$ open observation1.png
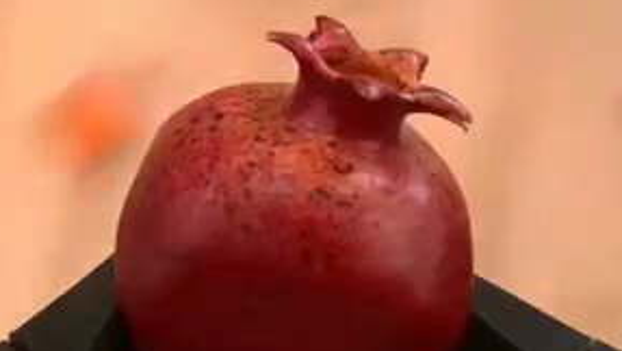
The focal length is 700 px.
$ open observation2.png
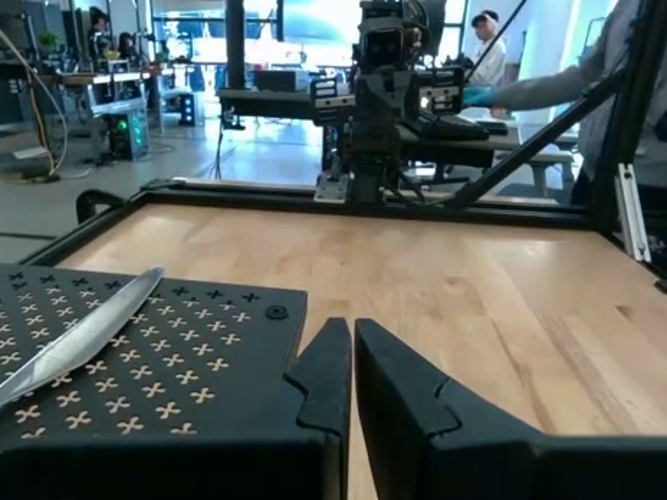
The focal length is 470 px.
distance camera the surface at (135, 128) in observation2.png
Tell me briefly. Roughly 4749 mm.
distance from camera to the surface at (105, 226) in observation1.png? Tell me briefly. Estimated at 386 mm.
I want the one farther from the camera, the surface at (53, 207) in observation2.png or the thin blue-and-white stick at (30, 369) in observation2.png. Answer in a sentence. The surface at (53, 207) in observation2.png lies farther out.
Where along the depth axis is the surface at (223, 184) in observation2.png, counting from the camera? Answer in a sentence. That's 811 mm.
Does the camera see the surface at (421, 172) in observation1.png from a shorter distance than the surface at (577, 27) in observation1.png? yes
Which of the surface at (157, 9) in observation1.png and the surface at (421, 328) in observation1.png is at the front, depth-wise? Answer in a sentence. The surface at (421, 328) in observation1.png is nearer.
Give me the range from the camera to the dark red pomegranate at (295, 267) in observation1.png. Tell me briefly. Around 72 mm.
